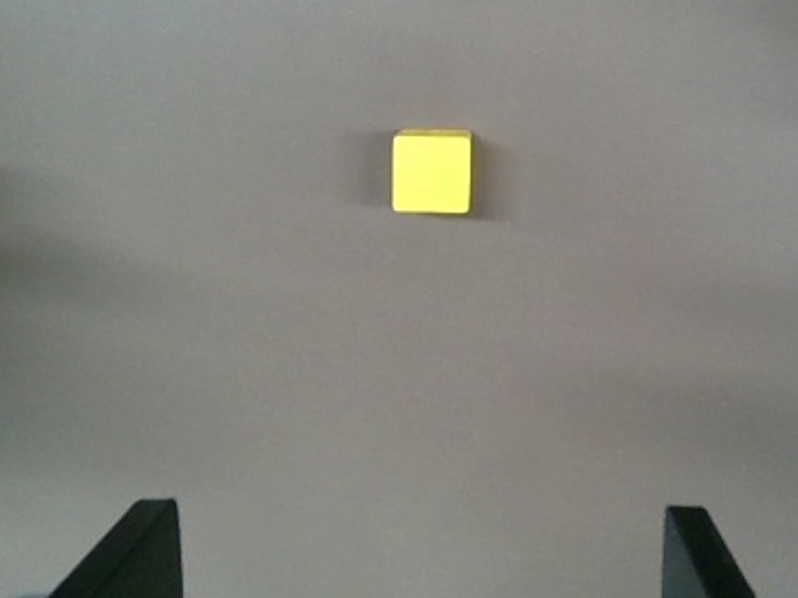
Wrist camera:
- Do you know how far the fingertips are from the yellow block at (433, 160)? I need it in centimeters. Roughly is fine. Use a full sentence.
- Right now, the yellow block at (433, 160) is 38cm from the gripper tips.
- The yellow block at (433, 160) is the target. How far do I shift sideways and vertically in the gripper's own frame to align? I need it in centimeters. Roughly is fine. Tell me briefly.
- Move the gripper 2cm to the left and 6cm up.
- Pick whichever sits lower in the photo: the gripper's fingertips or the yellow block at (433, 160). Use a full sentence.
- The gripper's fingertips are lower in the photo.
